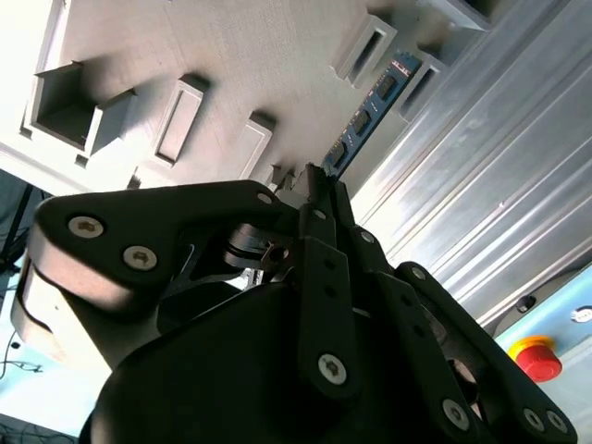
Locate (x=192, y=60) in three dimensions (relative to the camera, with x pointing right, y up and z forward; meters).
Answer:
(-0.061, 0.095, 0.219)

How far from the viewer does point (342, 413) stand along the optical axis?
0.206 feet

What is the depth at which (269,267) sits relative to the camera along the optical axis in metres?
0.117

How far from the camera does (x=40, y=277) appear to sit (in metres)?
0.075

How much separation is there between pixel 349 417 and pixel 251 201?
0.067 metres

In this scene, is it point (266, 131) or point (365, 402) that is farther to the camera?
point (266, 131)

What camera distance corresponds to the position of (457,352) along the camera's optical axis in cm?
10.3

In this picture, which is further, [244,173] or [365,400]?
[244,173]

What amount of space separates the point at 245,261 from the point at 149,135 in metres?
0.169

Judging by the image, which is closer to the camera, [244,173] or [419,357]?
[419,357]

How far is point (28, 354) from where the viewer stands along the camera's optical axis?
5.105 ft

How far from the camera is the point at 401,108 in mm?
209

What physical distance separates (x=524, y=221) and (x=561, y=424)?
0.226m

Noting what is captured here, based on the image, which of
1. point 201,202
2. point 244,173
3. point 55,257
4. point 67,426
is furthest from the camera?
point 67,426

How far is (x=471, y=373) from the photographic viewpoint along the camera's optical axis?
0.324 feet

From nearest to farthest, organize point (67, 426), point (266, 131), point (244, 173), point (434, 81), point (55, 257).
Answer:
point (55, 257) → point (434, 81) → point (266, 131) → point (244, 173) → point (67, 426)

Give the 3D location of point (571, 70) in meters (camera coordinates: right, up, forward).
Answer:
(0.167, 0.090, 0.219)

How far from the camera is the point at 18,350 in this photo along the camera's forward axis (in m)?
1.548

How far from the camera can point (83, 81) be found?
228 mm

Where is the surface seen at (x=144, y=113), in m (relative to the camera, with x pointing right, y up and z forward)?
(-0.098, 0.069, 0.237)

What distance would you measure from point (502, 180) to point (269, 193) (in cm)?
20.6

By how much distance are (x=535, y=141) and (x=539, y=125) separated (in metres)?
0.011

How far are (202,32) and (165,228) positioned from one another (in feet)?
0.549
